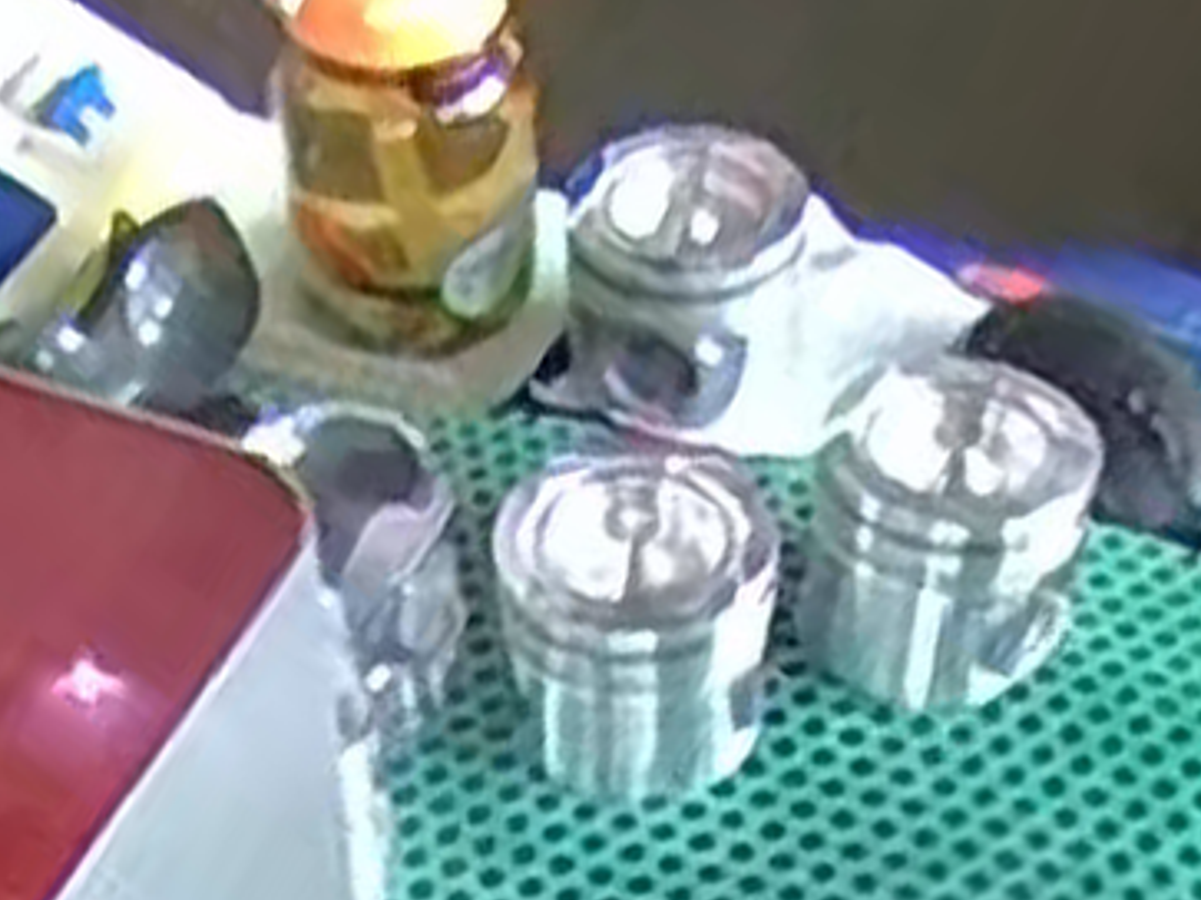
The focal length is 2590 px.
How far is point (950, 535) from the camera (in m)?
0.73
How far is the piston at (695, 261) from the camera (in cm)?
88.2
